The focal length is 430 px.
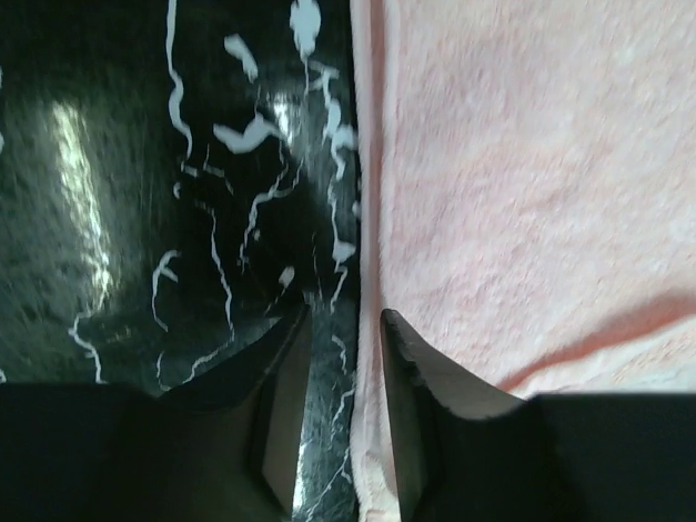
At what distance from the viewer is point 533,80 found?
5.49 inches

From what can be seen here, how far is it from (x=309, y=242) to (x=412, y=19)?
0.242ft

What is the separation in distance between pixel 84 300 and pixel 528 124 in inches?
6.02

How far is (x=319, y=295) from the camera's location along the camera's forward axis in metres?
0.155

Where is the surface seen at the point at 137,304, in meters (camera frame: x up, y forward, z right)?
(-0.014, 0.135, -0.066)

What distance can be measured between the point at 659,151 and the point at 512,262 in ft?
0.234

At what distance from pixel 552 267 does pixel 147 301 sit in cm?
15.0

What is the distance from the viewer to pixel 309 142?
132 millimetres

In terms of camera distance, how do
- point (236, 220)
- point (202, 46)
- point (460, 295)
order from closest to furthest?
point (202, 46), point (236, 220), point (460, 295)

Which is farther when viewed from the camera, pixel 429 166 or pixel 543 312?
pixel 543 312

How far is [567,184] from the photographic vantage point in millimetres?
161

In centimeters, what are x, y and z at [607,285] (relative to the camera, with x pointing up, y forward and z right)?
(-1.1, 18.7, 11.4)

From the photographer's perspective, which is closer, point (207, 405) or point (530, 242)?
point (207, 405)

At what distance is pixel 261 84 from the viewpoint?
0.397 feet

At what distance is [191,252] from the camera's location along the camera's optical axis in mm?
134

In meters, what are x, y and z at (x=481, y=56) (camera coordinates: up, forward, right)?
(0.063, 0.133, 0.041)

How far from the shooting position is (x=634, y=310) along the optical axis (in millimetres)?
198

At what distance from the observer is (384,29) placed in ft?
0.406

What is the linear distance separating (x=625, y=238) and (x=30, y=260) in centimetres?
21.3

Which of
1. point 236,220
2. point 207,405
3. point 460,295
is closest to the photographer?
point 207,405

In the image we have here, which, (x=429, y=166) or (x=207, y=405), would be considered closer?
(x=207, y=405)

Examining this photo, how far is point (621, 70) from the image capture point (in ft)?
0.476

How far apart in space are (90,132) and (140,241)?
32mm
